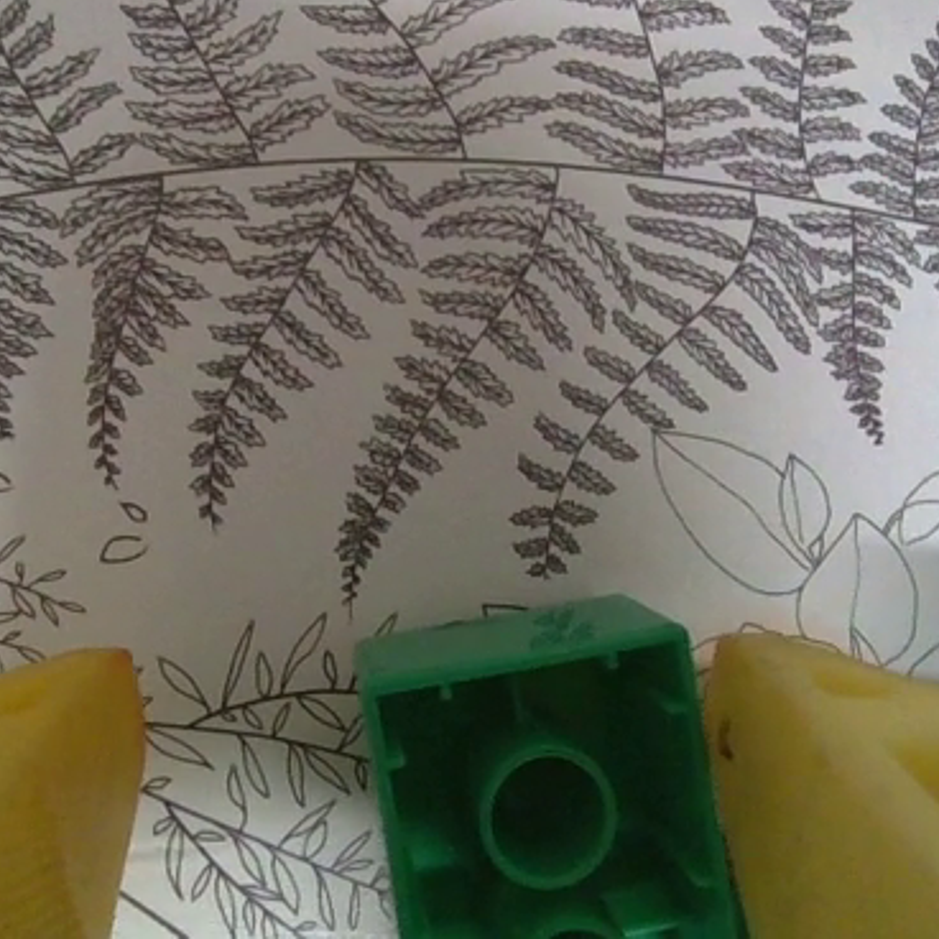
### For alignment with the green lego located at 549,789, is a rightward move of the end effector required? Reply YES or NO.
YES

